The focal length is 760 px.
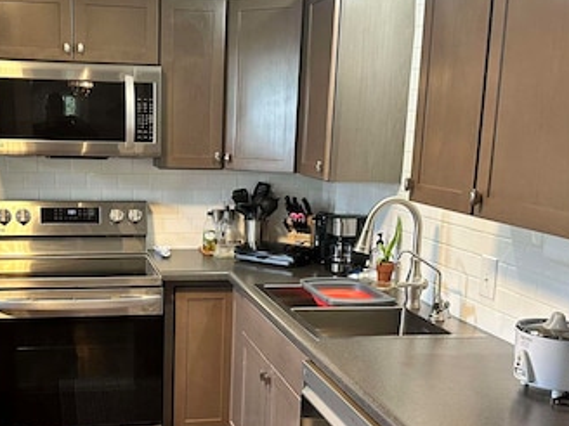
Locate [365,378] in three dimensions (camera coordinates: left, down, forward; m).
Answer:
(-0.20, 0.42, 1.93)

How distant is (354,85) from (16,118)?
4.79ft

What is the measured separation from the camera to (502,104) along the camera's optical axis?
1906 millimetres

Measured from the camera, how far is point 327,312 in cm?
274

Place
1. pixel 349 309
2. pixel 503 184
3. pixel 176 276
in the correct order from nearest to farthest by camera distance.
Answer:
pixel 503 184
pixel 349 309
pixel 176 276

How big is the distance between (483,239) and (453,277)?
23 centimetres

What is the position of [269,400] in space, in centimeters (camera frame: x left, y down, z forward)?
(5, 68, 272)

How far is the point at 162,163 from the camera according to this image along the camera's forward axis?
143 inches

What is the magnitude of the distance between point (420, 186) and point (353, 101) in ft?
2.86

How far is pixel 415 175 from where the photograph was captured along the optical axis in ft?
7.75

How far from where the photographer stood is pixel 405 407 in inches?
68.3

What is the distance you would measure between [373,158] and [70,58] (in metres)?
1.40

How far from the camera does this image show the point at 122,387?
3.26m

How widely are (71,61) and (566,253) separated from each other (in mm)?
2237

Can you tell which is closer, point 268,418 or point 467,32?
point 467,32

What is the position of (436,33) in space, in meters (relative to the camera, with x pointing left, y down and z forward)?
(-0.42, -0.50, 2.25)

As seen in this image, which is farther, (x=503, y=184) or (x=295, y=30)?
(x=295, y=30)

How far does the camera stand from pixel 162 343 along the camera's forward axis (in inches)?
129

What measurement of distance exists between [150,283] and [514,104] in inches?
72.5

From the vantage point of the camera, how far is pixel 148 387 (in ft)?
10.8

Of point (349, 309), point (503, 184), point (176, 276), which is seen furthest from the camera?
point (176, 276)

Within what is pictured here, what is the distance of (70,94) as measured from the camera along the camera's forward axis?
334 cm
